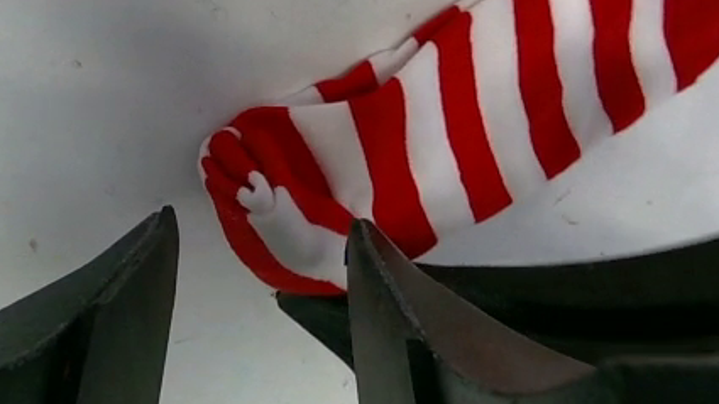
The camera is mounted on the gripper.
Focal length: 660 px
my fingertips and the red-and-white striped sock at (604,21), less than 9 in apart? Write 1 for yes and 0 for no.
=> 1
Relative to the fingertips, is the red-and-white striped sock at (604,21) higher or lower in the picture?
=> higher
